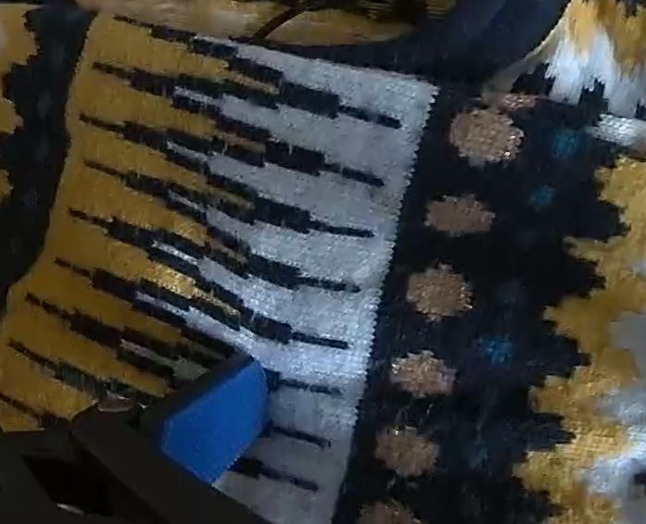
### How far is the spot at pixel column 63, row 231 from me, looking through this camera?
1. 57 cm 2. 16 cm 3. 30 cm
2. 16 cm

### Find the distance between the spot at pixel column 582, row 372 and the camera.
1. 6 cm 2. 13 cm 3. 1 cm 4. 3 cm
2. 13 cm

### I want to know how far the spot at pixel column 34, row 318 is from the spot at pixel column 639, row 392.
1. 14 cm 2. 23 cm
1. 14 cm

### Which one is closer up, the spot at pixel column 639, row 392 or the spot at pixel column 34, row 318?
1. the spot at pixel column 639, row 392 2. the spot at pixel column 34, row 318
1. the spot at pixel column 639, row 392

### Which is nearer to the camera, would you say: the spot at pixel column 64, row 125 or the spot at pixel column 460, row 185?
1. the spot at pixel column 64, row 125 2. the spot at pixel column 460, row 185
2. the spot at pixel column 460, row 185

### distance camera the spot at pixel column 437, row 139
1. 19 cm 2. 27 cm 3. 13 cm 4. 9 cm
3. 13 cm

